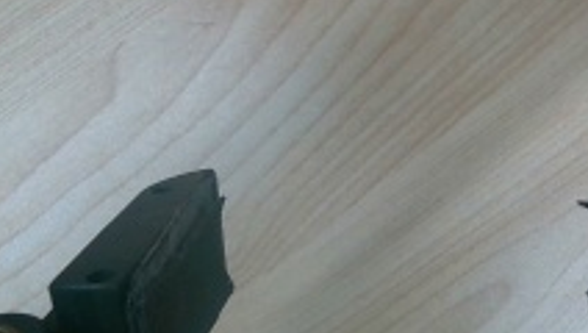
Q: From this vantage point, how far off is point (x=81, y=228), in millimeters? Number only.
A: 190
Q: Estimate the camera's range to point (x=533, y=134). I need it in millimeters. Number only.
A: 179
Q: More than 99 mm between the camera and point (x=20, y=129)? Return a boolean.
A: True
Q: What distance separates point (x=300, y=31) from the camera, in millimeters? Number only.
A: 196
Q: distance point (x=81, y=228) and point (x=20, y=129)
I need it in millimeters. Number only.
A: 37
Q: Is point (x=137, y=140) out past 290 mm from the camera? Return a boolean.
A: False
